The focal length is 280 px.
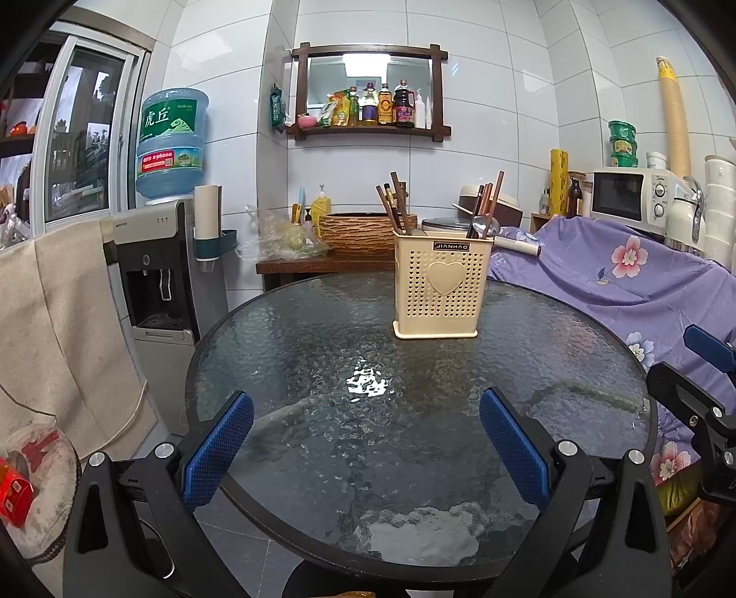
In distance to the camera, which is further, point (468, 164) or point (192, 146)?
point (468, 164)

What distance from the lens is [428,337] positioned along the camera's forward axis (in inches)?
16.85

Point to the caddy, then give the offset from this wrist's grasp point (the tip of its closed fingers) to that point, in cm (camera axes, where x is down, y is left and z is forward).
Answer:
(442, 285), offset (-6.9, -10.7, 26.4)

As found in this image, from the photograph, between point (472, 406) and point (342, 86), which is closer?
point (472, 406)

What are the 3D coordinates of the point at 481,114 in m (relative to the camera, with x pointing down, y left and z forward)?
(-1.004, -0.585, 1.110)

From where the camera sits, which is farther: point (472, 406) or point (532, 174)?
point (532, 174)

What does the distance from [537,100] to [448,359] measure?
165.0 cm

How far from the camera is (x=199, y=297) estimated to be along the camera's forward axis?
2.706 ft

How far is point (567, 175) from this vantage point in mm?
1032

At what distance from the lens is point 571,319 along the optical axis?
493 millimetres

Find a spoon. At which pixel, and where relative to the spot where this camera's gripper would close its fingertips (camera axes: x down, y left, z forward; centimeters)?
(483, 227), offset (-16.3, -18.3, 27.6)

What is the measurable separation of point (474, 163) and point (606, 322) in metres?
0.987

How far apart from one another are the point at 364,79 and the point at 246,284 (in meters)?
1.142

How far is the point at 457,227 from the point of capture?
0.916 metres

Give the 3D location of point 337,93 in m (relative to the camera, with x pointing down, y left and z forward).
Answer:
(-1.010, 0.139, 1.030)

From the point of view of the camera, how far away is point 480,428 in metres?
0.249

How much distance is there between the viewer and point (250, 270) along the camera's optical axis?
100.4 centimetres

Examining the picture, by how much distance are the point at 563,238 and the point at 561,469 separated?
127.4cm

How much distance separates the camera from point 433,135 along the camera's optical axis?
1.134 m
